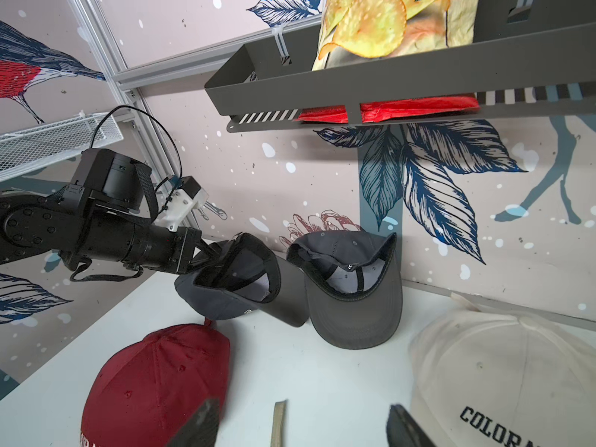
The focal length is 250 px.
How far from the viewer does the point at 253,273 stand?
0.56 metres

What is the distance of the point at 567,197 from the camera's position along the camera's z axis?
0.35 metres

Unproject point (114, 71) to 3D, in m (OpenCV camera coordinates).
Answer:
(-0.418, -0.323, 0.583)

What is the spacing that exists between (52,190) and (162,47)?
365 mm

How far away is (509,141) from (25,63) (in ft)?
2.78

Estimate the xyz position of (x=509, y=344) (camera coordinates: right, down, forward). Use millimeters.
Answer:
(231, 122, 267)

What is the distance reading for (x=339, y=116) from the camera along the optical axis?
277 millimetres

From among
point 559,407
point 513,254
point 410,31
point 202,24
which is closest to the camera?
point 410,31

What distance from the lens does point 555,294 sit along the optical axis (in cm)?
40.6

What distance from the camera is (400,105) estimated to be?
24.0cm

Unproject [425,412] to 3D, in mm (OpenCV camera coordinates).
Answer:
(162, 223, 314)

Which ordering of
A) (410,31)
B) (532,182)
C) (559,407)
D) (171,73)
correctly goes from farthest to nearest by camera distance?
(171,73)
(532,182)
(559,407)
(410,31)

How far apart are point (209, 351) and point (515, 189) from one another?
51.9 centimetres

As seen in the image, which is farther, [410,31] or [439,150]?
[439,150]

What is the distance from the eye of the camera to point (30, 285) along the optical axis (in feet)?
1.76

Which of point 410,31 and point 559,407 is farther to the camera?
point 559,407

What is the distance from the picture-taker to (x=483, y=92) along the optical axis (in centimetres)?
20.1

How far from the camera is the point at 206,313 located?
45.4 cm

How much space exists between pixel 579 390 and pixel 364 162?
377 mm

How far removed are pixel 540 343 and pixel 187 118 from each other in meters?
0.72

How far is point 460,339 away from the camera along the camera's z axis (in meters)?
0.30

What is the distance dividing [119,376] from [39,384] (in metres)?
0.30

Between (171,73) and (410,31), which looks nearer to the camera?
(410,31)
